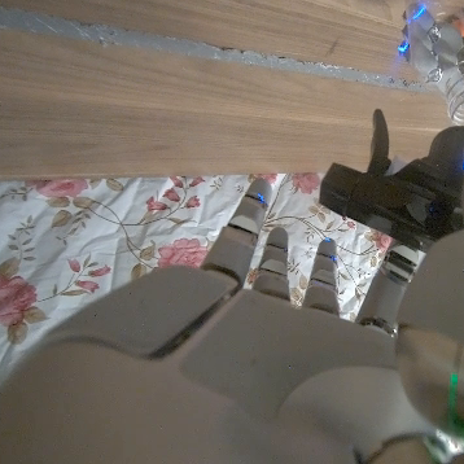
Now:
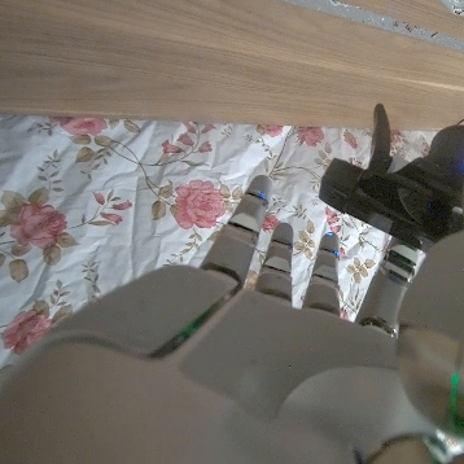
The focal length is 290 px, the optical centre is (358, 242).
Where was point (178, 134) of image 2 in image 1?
[164, 189]
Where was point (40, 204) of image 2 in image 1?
[9, 276]
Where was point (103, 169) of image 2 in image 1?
[80, 233]
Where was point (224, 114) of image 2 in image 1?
[214, 167]
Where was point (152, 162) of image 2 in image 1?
[134, 222]
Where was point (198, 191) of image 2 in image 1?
[183, 250]
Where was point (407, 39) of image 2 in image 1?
[404, 93]
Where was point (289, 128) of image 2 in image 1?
[283, 176]
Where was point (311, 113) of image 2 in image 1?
[306, 161]
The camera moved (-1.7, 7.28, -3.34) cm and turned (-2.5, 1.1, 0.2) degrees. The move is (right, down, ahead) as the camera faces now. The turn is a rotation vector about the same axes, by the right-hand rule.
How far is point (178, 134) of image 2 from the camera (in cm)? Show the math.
Same point in image 1: (164, 189)
Lens distortion: small, but non-square pixels can throw off triangulation
Depth ≈ 49.9 cm
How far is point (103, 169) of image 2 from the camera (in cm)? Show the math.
Same point in image 1: (80, 233)
Lens distortion: small, but non-square pixels can throw off triangulation
Depth ≈ 43.3 cm
